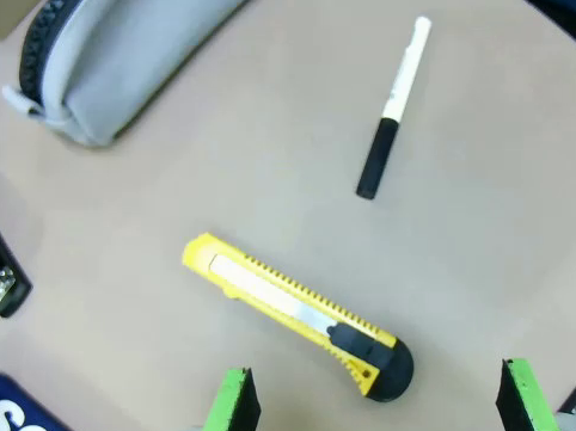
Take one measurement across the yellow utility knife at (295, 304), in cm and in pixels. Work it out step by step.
True size ≈ 14.5 cm
Opposite edges: (200, 235), (407, 386)
Size in the image = √((407 - 200)² + (386 - 235)²) = 256 px
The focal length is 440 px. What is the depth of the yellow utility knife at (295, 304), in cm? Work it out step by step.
Distance from the camera = focal length × true size / size in the image = 440 × 14.5 / 256 = 24.9 cm
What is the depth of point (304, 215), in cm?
25.0
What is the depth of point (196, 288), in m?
0.239
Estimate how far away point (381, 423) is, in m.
0.243
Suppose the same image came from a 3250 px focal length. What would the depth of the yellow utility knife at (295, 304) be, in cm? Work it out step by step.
Distance from the camera = focal length × true size / size in the image = 3250 × 14.5 / 256 = 184.1 cm
